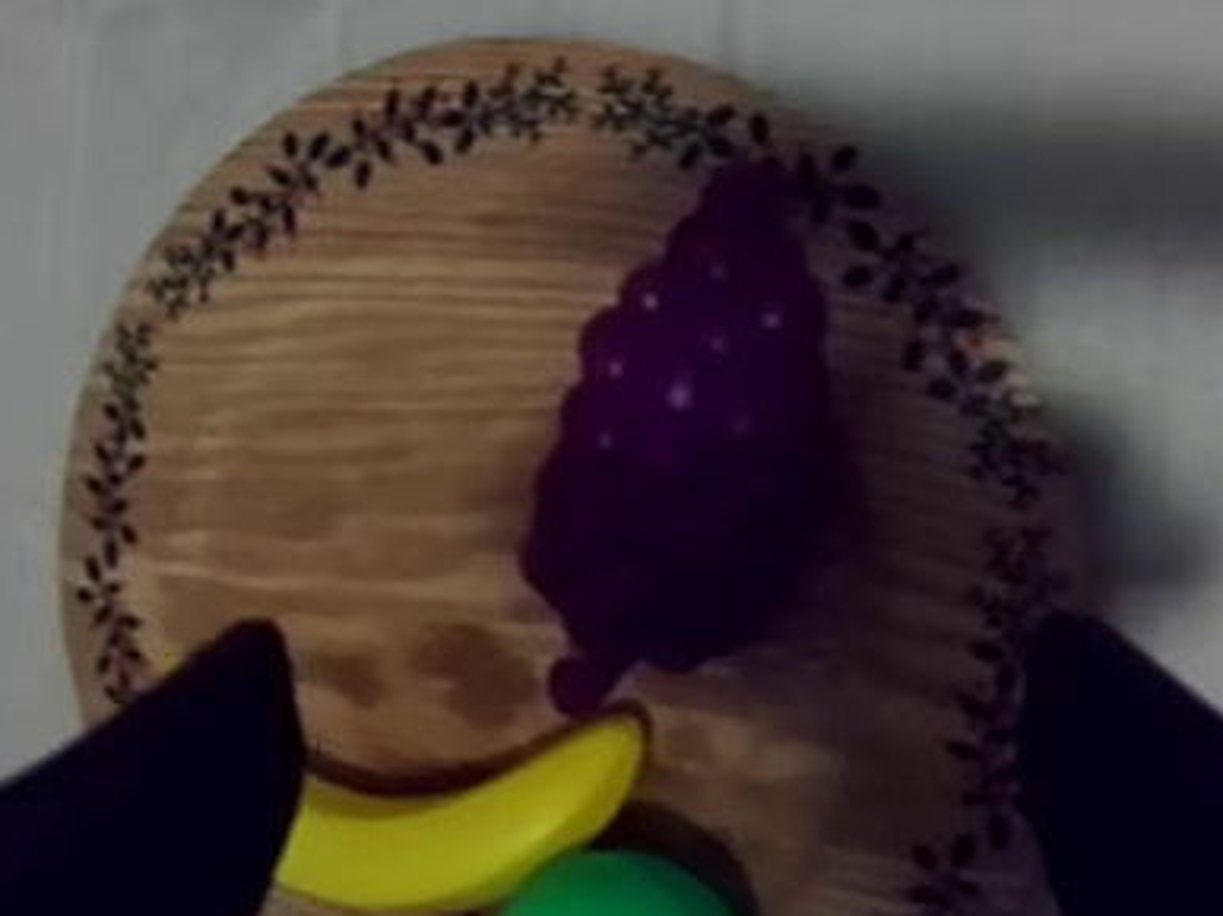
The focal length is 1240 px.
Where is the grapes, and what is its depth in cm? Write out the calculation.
Pixel: (685, 442)
Edges: (650, 665), (754, 165)
Size in the image = √((754 - 650)² + (665 - 165)²) = 511 px
True size ≈ 11.3 cm
Distance from the camera = focal length · true size / size in the image = 1240 · 11.3 / 511 = 27.4 cm
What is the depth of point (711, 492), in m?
0.257
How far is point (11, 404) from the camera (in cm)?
37.3
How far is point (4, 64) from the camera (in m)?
0.381
